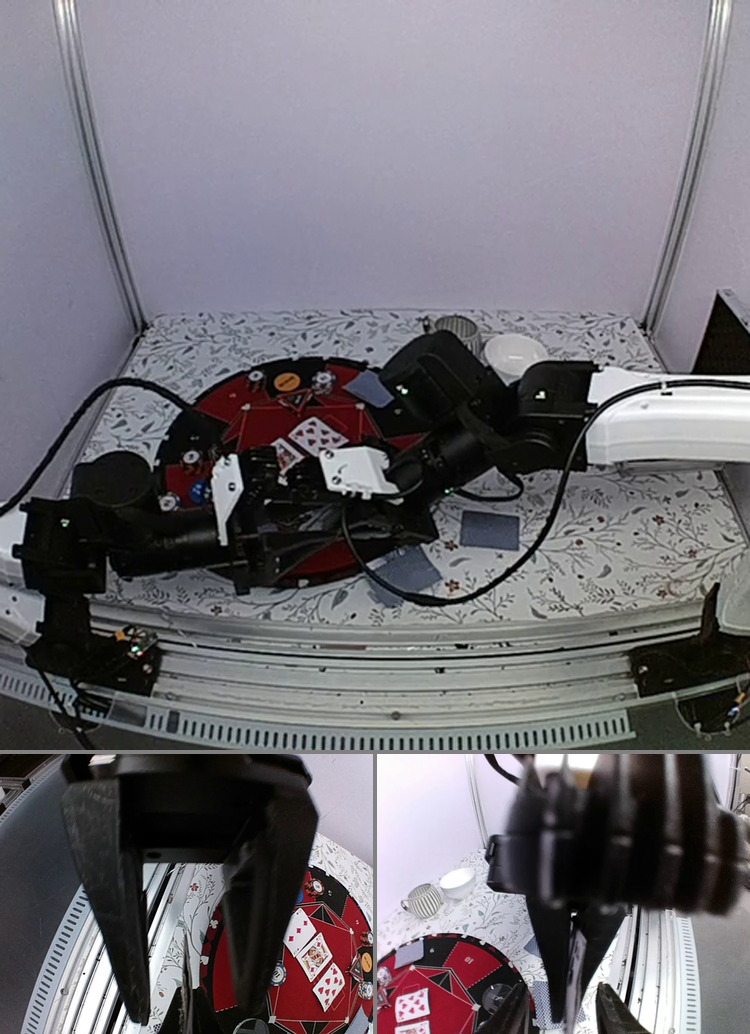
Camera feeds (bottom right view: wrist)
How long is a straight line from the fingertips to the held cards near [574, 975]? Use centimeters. I estimate 1.4cm.
